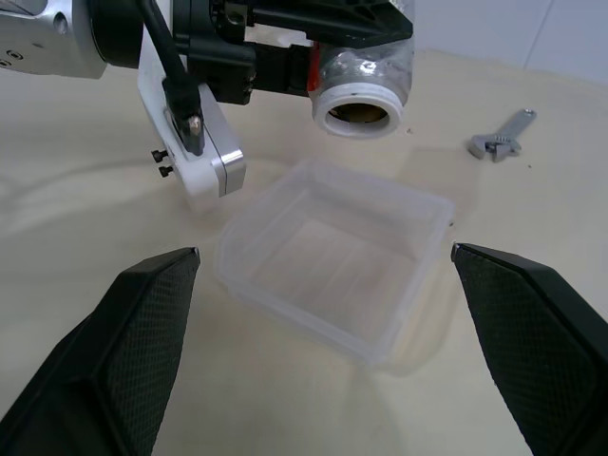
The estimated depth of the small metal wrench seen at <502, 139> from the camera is 35 cm.
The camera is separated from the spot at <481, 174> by 32 cm.
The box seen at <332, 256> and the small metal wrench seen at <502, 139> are 23 cm apart.
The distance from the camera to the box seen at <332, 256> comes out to 25 cm.
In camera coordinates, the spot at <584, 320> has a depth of 6 cm.
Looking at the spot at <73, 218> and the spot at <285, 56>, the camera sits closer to the spot at <285, 56>.
